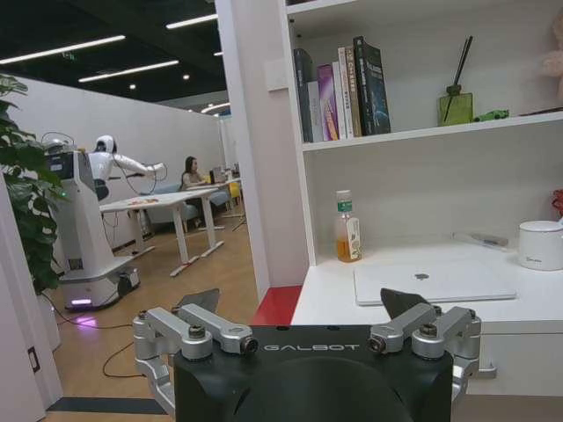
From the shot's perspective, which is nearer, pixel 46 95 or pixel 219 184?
pixel 46 95

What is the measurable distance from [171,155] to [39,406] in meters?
5.156

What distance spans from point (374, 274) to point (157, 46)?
6735mm

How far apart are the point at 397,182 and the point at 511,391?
66.9 cm

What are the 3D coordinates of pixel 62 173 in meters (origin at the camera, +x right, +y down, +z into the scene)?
(-1.717, -0.327, 2.670)

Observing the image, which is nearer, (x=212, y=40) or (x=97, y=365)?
(x=97, y=365)

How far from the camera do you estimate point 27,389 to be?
1574 millimetres

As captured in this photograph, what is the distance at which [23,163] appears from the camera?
6.419 feet

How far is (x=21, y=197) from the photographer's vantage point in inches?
74.74

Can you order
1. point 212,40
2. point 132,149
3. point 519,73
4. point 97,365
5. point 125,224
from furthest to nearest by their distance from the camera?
point 212,40, point 132,149, point 125,224, point 97,365, point 519,73

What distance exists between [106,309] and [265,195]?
228.1 cm

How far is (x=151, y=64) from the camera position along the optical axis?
6556mm

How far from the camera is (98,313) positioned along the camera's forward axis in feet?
9.059

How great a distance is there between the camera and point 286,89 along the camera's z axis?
112.1 cm

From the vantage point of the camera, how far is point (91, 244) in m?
2.758

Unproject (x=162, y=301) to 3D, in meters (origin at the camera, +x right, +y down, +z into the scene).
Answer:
(-0.913, 0.645, 2.598)

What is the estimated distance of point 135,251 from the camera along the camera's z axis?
4.579 meters

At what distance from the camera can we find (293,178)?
1157 millimetres

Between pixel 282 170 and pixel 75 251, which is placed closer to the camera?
pixel 282 170

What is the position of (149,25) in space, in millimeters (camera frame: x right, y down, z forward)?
(-2372, -3387, 6090)

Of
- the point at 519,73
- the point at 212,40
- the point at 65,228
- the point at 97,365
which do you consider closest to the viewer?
the point at 519,73

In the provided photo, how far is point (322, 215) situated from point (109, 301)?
239.7 centimetres

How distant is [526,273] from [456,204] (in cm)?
38.3
